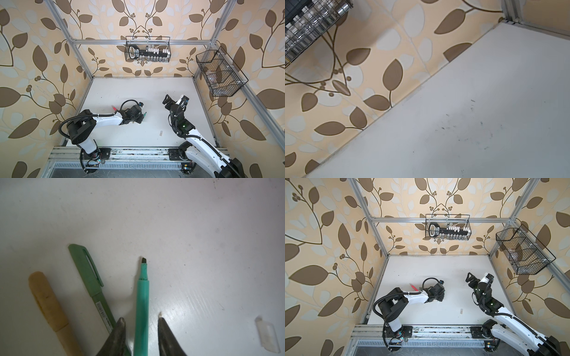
- depth to the spot at pixel (532, 78): 38cm
- the spot at pixel (537, 89) z distance from camera: 36cm
- the spot at pixel (549, 15) depth estimate: 44cm
- distance from camera to the spot at pixel (454, 55): 60cm
- the spot at pixel (349, 42) z-depth: 47cm
